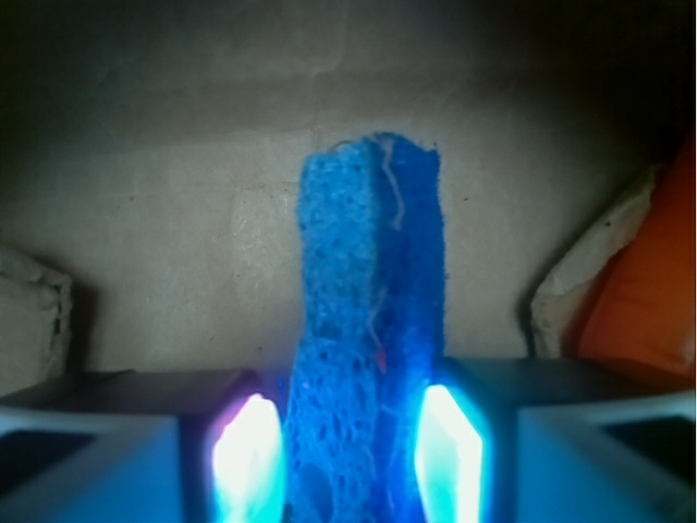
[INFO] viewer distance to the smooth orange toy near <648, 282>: 61 millimeters
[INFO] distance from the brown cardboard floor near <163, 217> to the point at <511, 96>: 82 millimeters
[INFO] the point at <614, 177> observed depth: 78 millimeters
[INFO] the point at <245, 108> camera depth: 77 millimeters
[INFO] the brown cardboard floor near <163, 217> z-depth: 79 millimeters
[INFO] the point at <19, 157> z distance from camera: 75 millimeters
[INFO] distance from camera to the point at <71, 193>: 78 millimeters
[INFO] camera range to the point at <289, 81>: 75 millimeters
